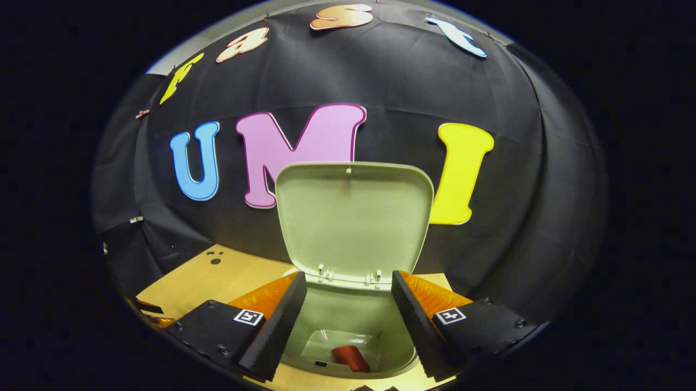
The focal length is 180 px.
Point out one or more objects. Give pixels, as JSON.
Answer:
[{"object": "pop can", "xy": [350, 357]}]

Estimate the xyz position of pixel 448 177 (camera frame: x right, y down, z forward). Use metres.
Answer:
(0.232, -0.062, 0.354)

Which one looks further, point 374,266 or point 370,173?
point 374,266

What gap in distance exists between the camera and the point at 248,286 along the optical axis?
1.605ft

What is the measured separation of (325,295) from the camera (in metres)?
0.242

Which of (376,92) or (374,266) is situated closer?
(374,266)

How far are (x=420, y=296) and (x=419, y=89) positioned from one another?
415mm

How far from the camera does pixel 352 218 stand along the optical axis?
197mm

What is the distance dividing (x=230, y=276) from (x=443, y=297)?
0.744 metres

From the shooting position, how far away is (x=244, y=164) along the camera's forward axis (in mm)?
414

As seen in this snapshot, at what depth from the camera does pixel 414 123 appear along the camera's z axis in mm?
320

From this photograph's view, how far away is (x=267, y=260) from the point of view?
666 millimetres

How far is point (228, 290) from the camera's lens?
436 millimetres

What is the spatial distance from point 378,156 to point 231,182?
1.417ft

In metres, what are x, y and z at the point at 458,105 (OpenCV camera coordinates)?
(0.249, -0.249, 0.279)

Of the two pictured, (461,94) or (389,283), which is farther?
(461,94)

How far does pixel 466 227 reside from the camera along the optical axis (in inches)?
15.91

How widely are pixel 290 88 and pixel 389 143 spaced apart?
0.285 metres
